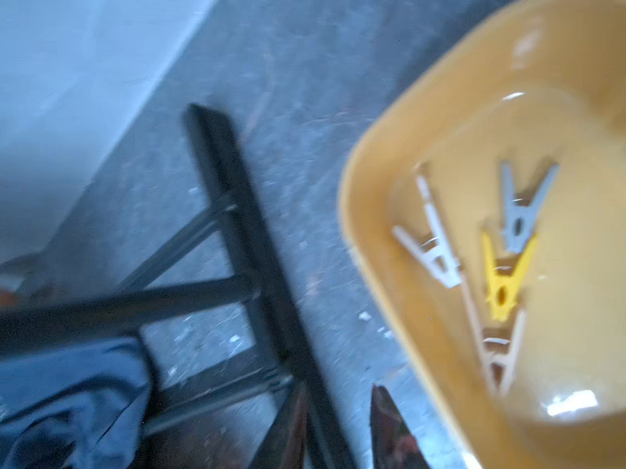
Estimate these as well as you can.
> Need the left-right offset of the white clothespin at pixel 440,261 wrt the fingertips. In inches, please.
2.9 inches right
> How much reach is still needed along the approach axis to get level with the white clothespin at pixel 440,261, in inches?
4.5 inches
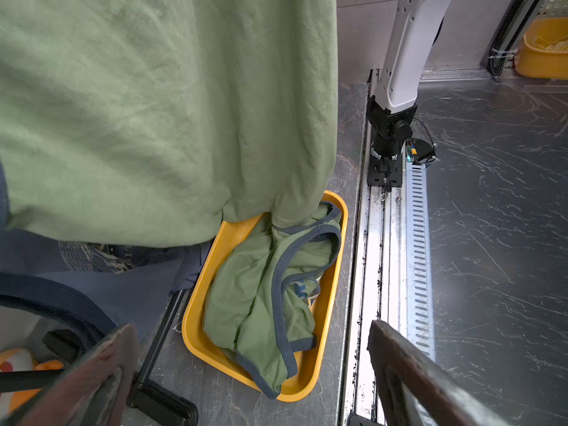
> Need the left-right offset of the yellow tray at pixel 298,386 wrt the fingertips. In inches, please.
2.8 inches right
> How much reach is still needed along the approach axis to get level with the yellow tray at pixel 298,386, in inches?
5.7 inches
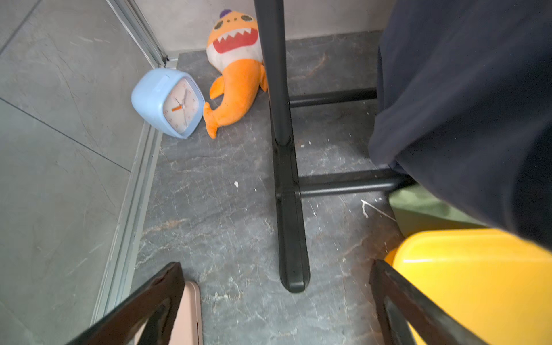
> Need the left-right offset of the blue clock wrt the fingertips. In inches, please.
6.6 inches left
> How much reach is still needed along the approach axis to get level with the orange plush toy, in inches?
12.5 inches
